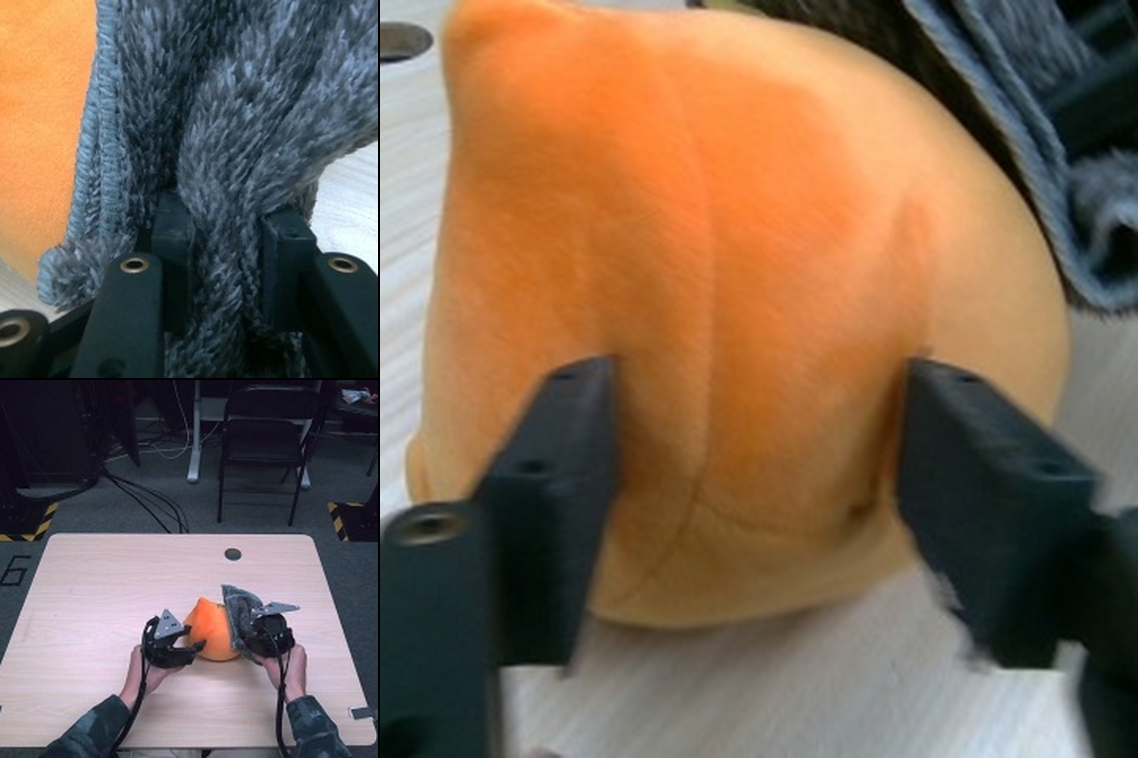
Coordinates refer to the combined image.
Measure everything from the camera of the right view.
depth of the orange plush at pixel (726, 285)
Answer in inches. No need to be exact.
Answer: 4 in or so.
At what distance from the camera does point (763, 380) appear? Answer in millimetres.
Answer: The depth is 98 mm.
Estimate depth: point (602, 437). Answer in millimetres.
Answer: Somewhere near 89 mm.
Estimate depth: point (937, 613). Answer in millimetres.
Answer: 173 mm from the camera.
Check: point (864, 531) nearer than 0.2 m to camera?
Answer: yes
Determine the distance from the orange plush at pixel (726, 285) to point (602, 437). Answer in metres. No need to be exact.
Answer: ~0.04 m
